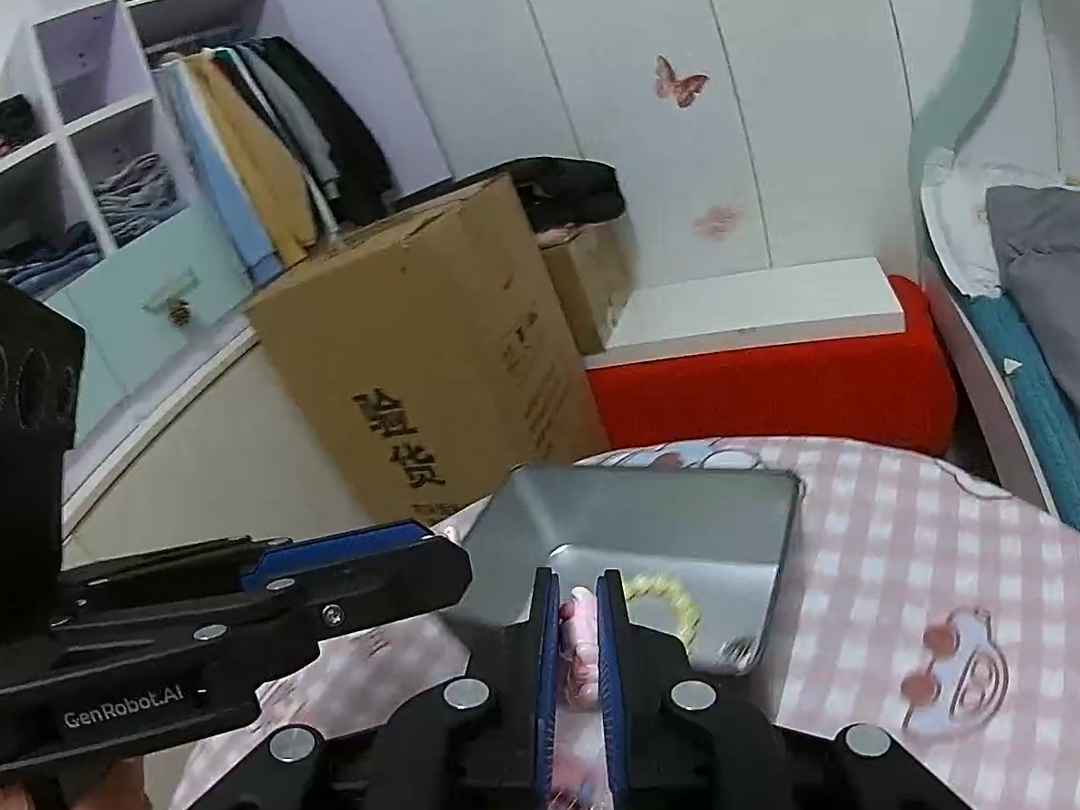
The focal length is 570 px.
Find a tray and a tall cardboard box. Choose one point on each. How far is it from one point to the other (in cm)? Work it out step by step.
Tray: pixel (709, 529), depth ~ 26.0 cm
Tall cardboard box: pixel (425, 352), depth ~ 81.5 cm
Gap in the image plane ~ 33.5 cm
Depth gap = 81.5 - 26.0 = 55.5 cm
Total distance = sqrt(gap in the image plane**2 + depth gap**2) = sqrt(33.5**2 + 55.5**2) = 64.8 cm
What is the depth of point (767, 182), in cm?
114.4
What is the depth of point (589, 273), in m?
1.15
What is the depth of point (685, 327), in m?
1.17
